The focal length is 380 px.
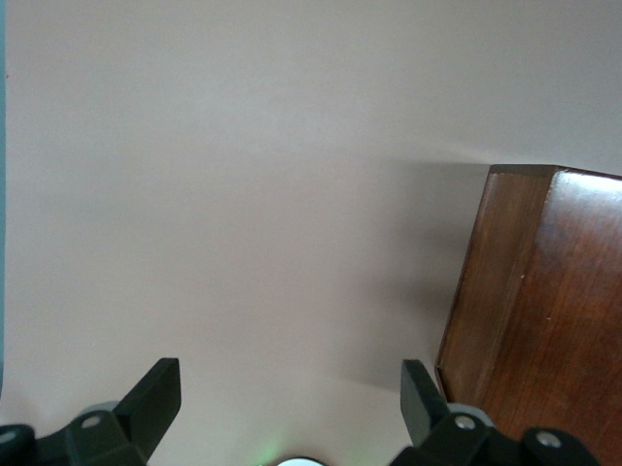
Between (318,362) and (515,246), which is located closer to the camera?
(515,246)

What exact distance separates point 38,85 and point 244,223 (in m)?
0.436

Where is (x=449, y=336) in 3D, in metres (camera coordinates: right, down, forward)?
(0.215, 0.157, 0.595)

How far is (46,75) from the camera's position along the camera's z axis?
25.45 inches

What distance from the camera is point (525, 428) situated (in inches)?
16.21

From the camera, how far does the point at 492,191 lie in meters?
0.543

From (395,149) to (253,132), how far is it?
228 mm

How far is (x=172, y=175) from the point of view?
25.40 inches

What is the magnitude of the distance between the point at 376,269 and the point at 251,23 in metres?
0.435

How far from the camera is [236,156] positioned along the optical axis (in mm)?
622

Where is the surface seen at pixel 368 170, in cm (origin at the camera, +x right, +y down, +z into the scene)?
(8.6, -10.5, 59.3)

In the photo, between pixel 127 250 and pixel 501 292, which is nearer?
pixel 501 292

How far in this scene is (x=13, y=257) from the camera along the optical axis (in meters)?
0.727

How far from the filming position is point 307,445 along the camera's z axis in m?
0.706

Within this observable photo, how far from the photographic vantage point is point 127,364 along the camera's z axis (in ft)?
2.407

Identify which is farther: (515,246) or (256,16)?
(256,16)

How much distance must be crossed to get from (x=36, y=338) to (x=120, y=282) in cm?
24.1

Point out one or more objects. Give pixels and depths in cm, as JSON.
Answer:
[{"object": "box", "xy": [529, 320], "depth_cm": 38.8}]
